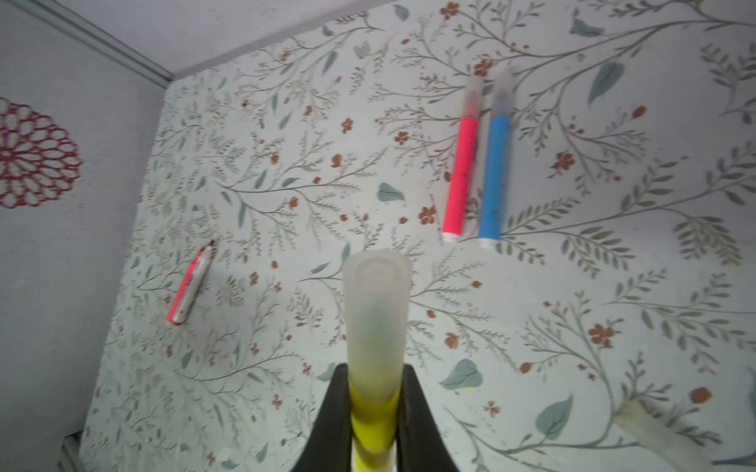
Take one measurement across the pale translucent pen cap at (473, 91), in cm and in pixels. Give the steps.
Real size ≈ 3.7 cm
Opposite edges: (470, 117), (475, 75)
Size in pixels = sqrt((475 - 470)^2 + (117 - 75)^2) = 42 px
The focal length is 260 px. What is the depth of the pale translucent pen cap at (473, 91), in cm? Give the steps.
Distance from the camera = focal length * real size / size in pixels = 260 * 3.7 / 42 = 22.9 cm
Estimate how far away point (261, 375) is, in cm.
30.5
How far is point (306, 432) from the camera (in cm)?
26.4
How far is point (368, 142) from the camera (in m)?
0.28
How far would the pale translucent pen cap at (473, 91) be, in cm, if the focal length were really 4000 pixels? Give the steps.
Distance from the camera = focal length * real size / size in pixels = 4000 * 3.7 / 42 = 352.4 cm
